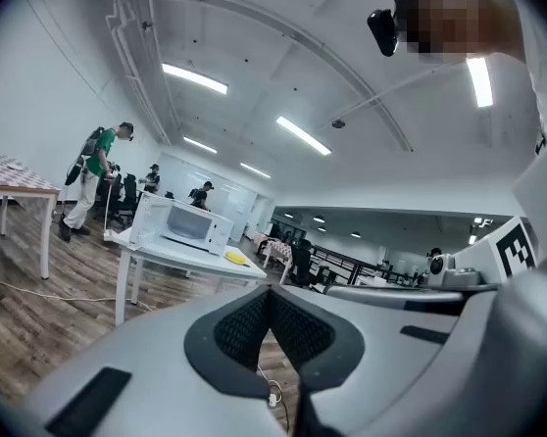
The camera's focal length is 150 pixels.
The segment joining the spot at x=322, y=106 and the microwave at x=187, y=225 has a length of 3210 millimeters.
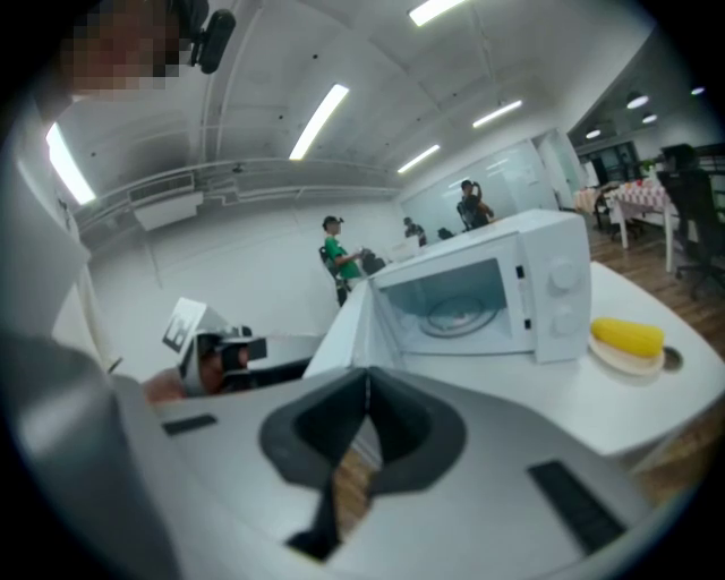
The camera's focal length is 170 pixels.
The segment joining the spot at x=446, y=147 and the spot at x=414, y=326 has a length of 5762 millimeters.
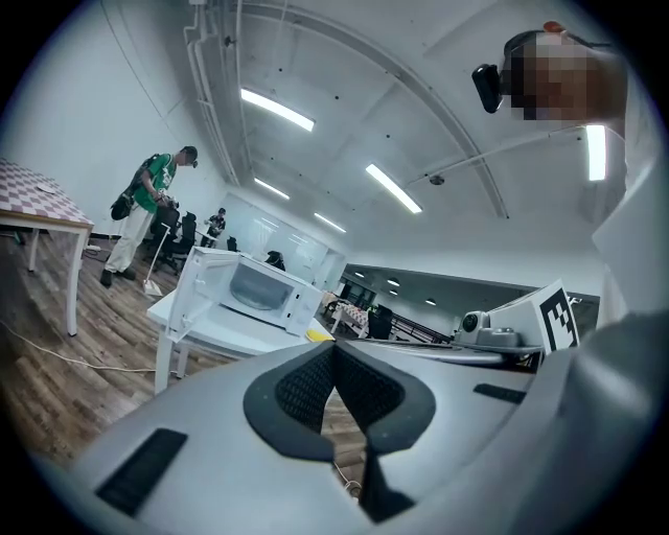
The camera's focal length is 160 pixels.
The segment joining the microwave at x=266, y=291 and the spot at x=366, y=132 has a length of 3079 millimeters.
